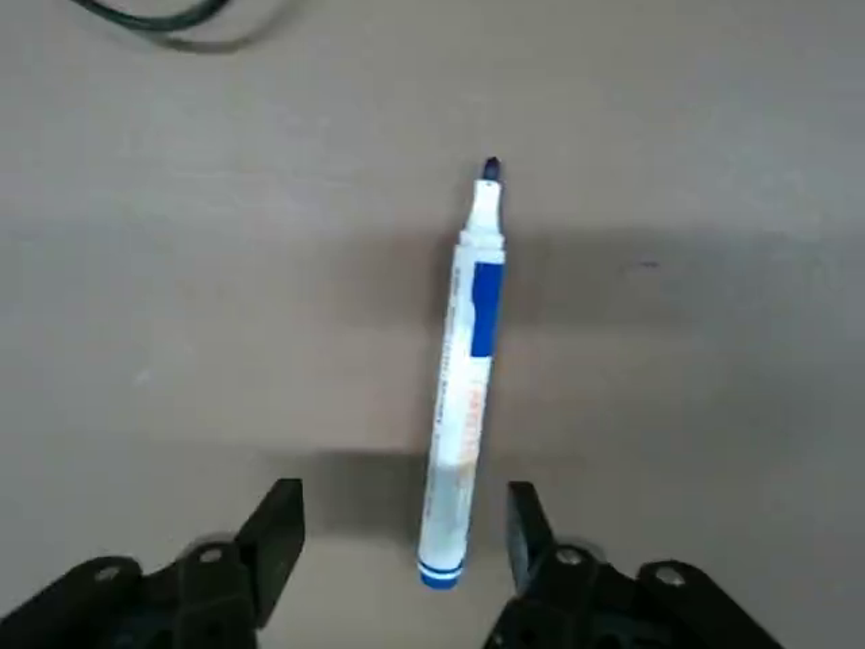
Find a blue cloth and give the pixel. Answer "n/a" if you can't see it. n/a
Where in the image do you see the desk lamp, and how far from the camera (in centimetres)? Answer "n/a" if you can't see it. n/a
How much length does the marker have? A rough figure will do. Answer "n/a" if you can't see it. I'd put the marker at 14 centimetres.
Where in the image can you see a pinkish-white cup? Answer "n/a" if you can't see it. n/a
